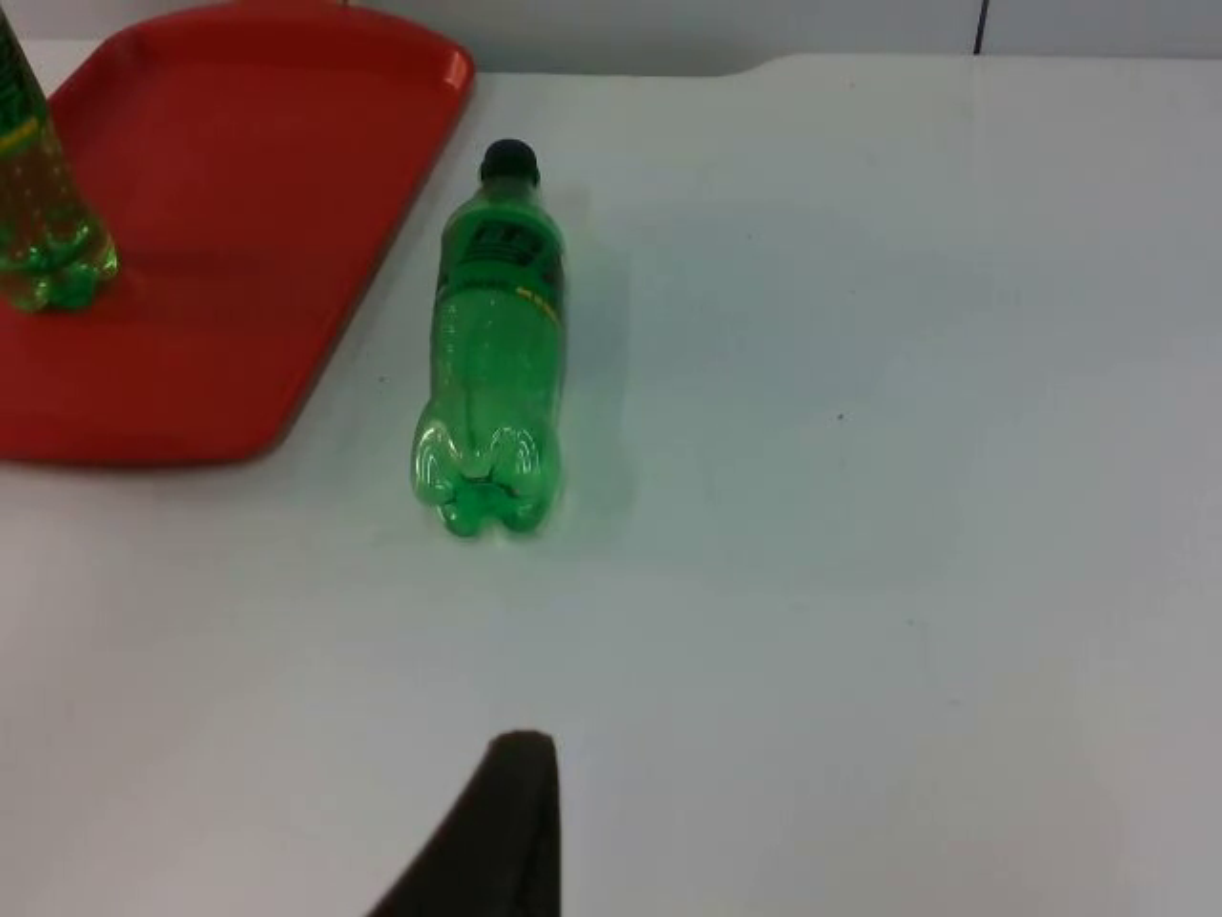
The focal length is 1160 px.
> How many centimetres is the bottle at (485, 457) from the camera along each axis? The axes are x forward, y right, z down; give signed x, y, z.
(46.0, -4.9, -1.4)
